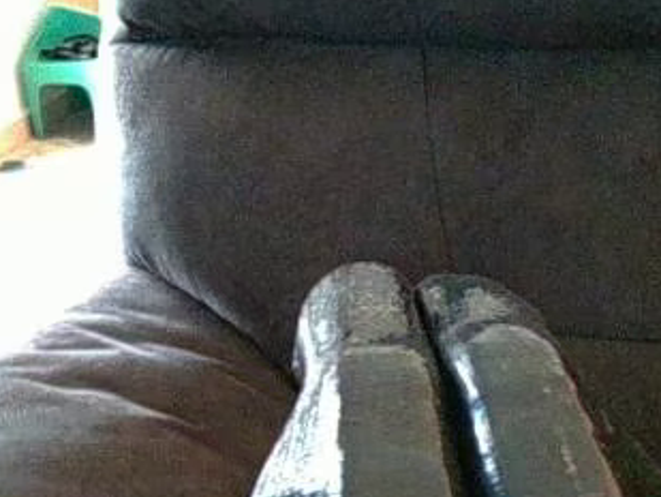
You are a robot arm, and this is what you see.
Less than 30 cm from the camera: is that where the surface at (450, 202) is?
no
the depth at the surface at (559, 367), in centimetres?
7.3 cm
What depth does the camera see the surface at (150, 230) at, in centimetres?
67.6 cm
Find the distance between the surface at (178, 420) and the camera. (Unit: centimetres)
55.6 cm
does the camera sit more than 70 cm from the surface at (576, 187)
no
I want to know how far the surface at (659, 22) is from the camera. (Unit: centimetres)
55.0 cm
